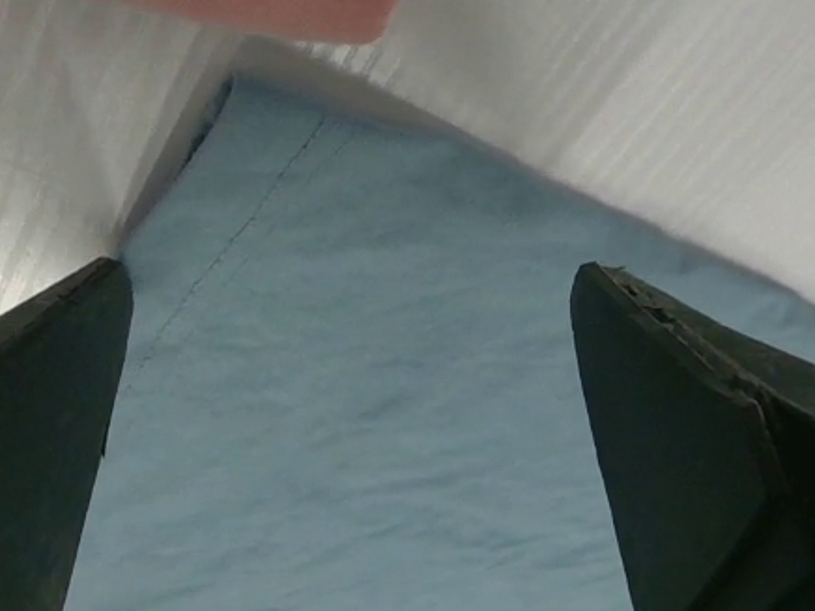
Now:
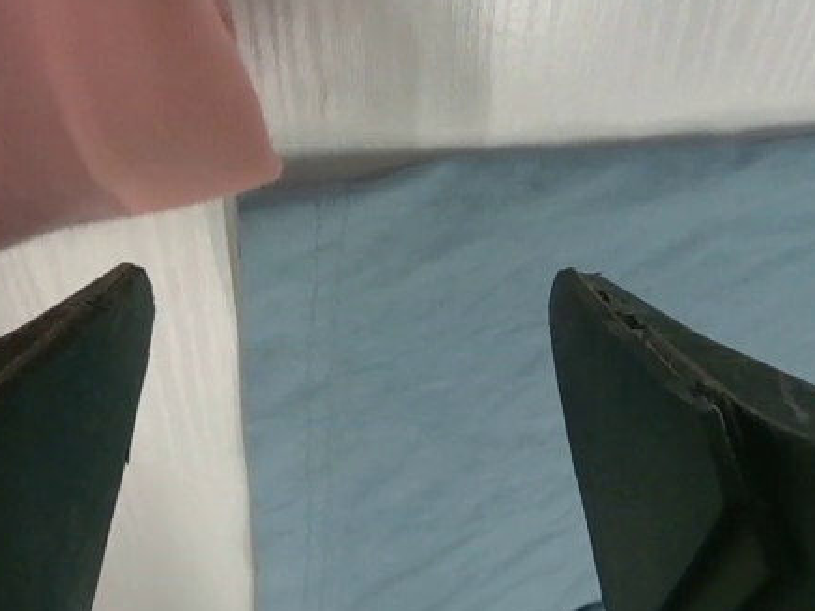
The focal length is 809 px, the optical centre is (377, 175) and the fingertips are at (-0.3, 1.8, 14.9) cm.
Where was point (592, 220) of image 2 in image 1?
[540, 270]
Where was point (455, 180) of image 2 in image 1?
[448, 165]
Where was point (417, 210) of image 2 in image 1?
[396, 181]
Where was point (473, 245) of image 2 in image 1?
[420, 249]
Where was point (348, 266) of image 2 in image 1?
[293, 214]
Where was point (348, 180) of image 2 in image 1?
[362, 113]
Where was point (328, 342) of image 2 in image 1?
[210, 298]
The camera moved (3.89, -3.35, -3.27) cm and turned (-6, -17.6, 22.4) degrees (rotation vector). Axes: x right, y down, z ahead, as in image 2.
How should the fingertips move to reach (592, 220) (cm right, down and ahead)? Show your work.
In image 1: (540, 270)
Lens distortion: small
Without the rotation = (540, 270) rotated by (6, 17.6, -22.4) degrees = (829, 63)
Disparity in x = 829 - 592 = 237 px
Pixels from centre = 829 - 377 = 452 px
Depth = (focal length · move right - pixels from centre · move ahead) / disparity = (809 · 3.89 - 452 · (-3.27)) / 237 = (3147.01 - (-1478.04)) / 237 = 4625.05 / 237 = 19.5 cm
Right of the camera = (x - centre x) · depth / focal length = (592 - 377) · 19.5 / 809 = 5.2 cm
Down from the camera = (y - centre y) · depth / focal length = (220 - 175) · 19.5 / 809 = 1.1 cm
Offset = (right, down, depth) - fingertips = (5.2, 1.1, 19.5) - (-0.3, 1.8, 14.9) = (5.5, -0.7, 4.6) cm
Is that point where the fingertips would close? no
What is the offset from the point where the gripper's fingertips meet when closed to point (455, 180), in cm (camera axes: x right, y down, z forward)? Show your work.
In image 1: (448, 165)
Lens distortion: small
Without the rotation = (448, 165) rotated by (6, 17.6, -22.4) degrees = (682, -2)
Disparity in x = 682 - 455 = 227 px
Pixels from centre = 682 - 377 = 305 px
Depth = (focal length · move right - pixels from centre · move ahead) / disparity = (809 · 3.89 - 305 · (-3.27)) / 227 = (3147.01 - (-997.35)) / 227 = 4144.36 / 227 = 18.3 cm
Right of the camera = (x - centre x) · depth / focal length = (455 - 377) · 18.3 / 809 = 1.8 cm
Down from the camera = (y - centre y) · depth / focal length = (180 - 175) · 18.3 / 809 = 0.1 cm
Offset = (right, down, depth) - fingertips = (1.8, 0.1, 18.3) - (-0.3, 1.8, 14.9) = (2.1, -1.7, 3.4) cm
Is that point where the fingertips would close? no
